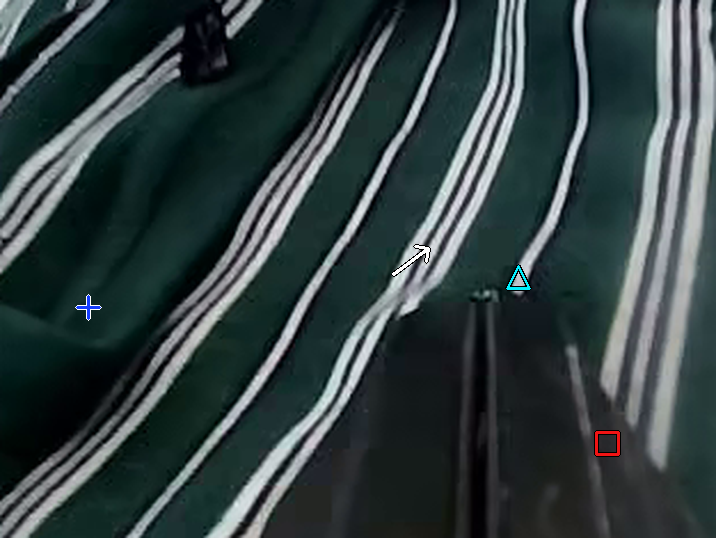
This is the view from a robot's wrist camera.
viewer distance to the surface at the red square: 6.3 cm
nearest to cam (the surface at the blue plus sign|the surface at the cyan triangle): the surface at the cyan triangle
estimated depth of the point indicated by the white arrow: 12.6 cm
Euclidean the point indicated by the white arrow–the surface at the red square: 6.6 cm
